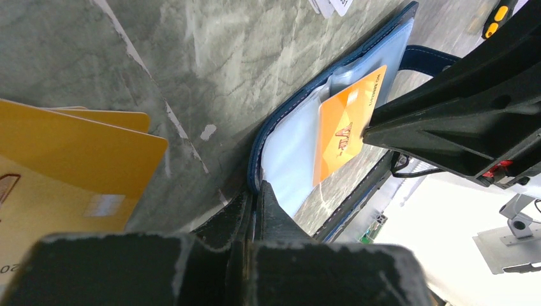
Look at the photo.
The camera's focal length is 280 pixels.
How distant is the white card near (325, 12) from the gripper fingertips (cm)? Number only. 8.9
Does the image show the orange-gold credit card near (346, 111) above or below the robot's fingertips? above
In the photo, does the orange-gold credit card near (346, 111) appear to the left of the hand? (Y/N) N
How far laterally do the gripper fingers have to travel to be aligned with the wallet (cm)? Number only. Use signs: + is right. +1.3
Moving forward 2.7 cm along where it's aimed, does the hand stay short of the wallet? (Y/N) N
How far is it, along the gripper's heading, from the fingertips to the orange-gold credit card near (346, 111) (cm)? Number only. 4.5
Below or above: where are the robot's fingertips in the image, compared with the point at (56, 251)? above
